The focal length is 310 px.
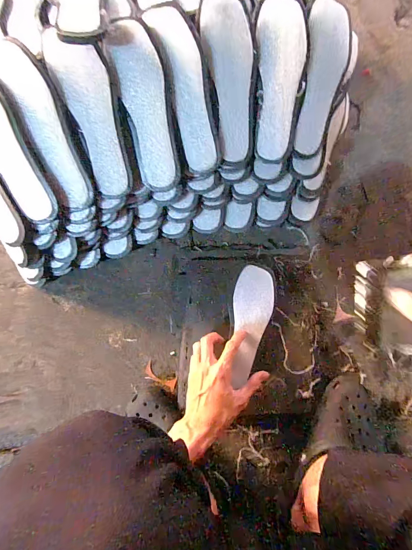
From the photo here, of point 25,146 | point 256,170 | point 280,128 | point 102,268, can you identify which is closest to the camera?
point 25,146

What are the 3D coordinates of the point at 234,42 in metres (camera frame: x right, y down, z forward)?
(0.041, -0.336, 0.445)

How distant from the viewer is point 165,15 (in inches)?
16.90

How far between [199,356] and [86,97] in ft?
1.374

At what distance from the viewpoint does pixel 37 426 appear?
1.880ft

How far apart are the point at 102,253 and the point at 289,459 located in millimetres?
500

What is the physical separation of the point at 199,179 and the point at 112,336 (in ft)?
1.130

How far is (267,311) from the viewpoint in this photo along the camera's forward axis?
563 mm

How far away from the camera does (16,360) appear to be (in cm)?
59.5

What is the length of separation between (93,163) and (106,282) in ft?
0.791

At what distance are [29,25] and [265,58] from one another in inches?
13.98

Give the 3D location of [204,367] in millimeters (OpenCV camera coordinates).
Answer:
(-2, 146, 487)

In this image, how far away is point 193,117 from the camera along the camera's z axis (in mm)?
465

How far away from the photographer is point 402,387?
0.583m

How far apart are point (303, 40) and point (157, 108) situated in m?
0.240

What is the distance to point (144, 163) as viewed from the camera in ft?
1.563

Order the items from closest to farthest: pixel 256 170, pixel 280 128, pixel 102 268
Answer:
pixel 280 128 → pixel 256 170 → pixel 102 268

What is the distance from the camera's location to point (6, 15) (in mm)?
473

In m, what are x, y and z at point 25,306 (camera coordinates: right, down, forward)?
(-0.363, 0.064, 0.619)

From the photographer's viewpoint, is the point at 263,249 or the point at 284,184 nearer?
the point at 284,184

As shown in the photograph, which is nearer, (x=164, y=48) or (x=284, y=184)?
(x=164, y=48)

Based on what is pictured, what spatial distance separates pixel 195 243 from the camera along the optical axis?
0.622 m

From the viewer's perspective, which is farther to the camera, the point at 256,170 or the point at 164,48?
the point at 256,170
